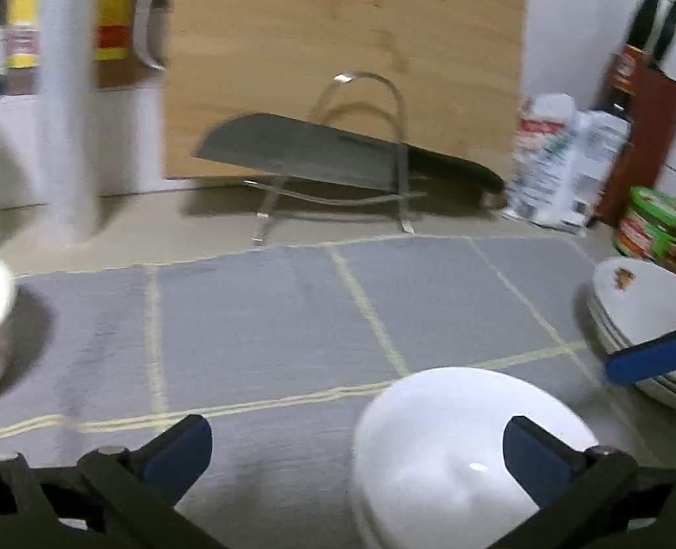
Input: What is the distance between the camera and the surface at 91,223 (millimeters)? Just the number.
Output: 373
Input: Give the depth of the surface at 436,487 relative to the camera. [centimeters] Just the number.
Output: 21.9
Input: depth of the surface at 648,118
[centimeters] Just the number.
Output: 51.0
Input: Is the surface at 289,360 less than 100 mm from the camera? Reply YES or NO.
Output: NO
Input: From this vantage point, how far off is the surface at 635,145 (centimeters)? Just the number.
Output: 52.9
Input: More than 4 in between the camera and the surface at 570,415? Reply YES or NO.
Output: YES
